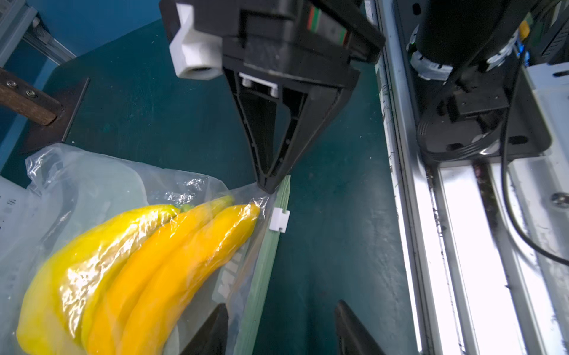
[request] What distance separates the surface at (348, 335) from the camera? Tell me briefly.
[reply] The camera is 71 mm from the surface at (348, 335).
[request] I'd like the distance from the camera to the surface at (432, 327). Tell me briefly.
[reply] 127 mm.
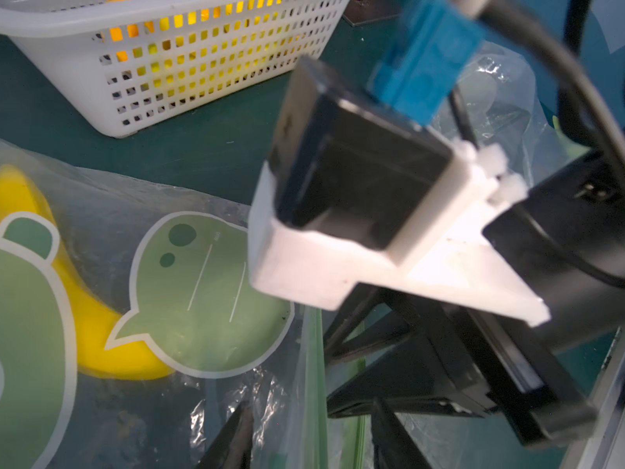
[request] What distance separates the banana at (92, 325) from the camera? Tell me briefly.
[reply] The camera is 140 mm from the banana at (92, 325).
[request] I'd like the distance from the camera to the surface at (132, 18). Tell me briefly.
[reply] 157 mm.
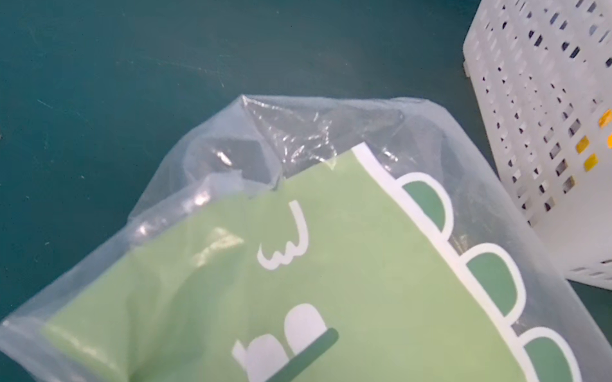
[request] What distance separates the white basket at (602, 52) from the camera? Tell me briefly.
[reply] The camera is 222 mm from the white basket at (602, 52).
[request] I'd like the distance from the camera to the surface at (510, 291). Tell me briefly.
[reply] 162 mm.
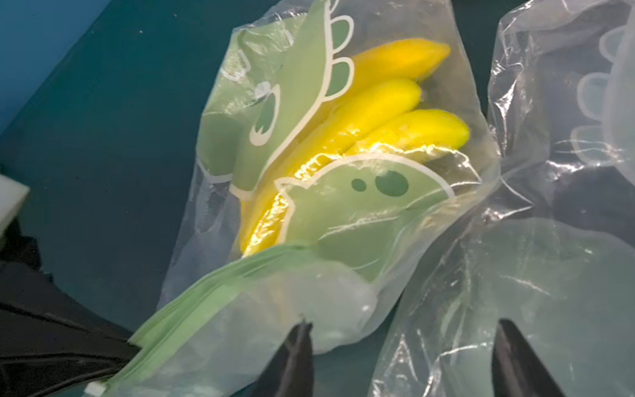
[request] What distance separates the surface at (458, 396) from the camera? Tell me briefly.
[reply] The camera is 213 mm from the surface at (458, 396).
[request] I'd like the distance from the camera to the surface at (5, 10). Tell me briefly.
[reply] 674 mm.
